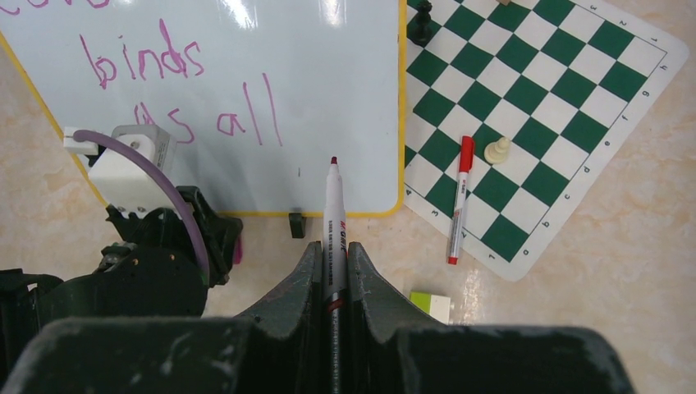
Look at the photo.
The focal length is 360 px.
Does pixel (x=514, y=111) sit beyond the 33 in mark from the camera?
No
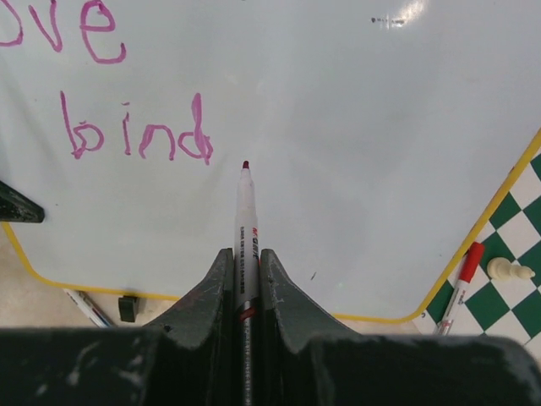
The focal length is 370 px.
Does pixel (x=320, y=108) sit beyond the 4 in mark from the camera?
Yes
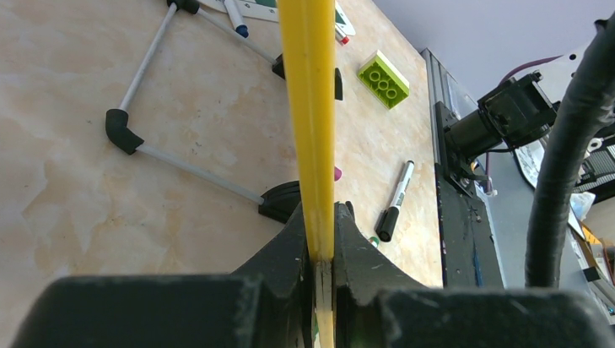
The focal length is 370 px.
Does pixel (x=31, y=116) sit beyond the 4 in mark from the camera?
Yes
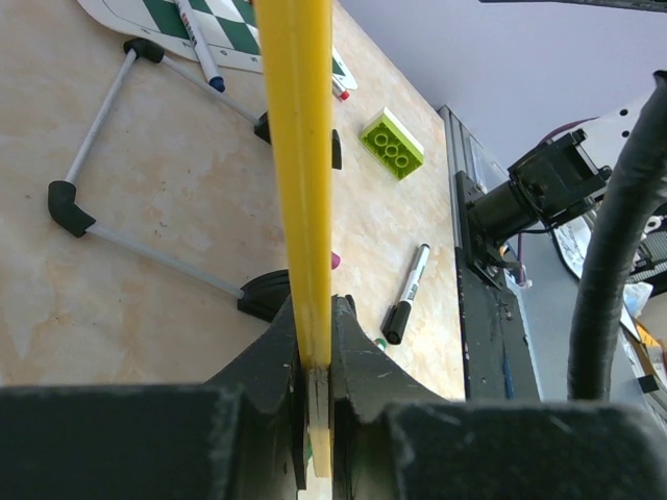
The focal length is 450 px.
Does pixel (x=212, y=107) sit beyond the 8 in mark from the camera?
Yes
